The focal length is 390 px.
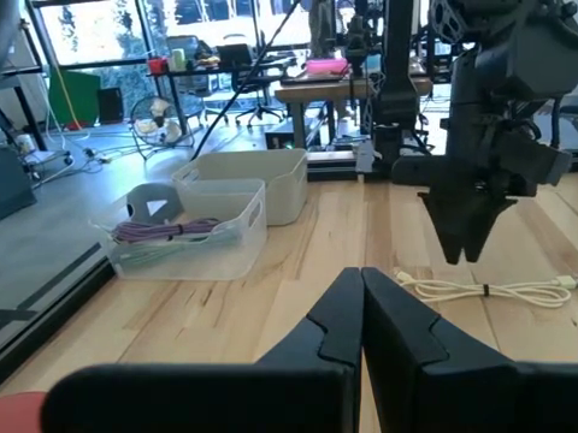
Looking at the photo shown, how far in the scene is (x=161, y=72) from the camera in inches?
145.17

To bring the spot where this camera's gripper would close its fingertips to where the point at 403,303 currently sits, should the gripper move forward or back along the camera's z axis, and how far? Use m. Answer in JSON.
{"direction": "back", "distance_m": 0.029}

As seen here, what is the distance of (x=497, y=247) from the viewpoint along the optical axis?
1.516 ft

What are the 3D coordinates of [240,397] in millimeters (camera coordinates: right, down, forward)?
(-4, 17, 36)

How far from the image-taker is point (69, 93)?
175.43 inches

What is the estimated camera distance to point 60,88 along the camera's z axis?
4.41 m

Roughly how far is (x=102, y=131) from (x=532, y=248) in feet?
16.10

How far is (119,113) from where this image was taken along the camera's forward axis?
4.58 metres

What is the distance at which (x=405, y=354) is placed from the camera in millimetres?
63

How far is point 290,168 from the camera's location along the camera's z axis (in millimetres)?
663

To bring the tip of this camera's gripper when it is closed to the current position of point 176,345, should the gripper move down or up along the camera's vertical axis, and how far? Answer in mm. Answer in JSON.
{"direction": "down", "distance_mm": 106}

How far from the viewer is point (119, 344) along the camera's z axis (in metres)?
0.40

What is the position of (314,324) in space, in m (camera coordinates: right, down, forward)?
(0.005, 0.020, 0.071)

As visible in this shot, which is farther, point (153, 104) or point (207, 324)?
point (153, 104)

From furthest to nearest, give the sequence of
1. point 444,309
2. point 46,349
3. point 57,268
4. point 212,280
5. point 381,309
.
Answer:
point 57,268 → point 212,280 → point 46,349 → point 444,309 → point 381,309

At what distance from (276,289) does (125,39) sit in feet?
15.17

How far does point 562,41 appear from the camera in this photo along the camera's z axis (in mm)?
268

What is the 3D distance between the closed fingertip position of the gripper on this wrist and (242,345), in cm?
29.6

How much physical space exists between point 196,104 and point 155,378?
4.60 m

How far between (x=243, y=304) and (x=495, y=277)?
0.28 metres

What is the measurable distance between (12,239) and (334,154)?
2671mm

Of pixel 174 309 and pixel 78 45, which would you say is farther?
pixel 78 45

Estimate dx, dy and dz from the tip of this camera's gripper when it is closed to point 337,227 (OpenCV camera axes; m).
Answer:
(0.051, -0.004, 0.457)

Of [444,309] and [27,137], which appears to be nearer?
[444,309]

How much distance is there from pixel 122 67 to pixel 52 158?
51.58 inches

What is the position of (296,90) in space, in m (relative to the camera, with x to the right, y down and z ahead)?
(0.041, -0.606, 1.888)

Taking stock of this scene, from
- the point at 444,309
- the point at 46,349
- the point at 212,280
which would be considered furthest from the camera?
the point at 212,280
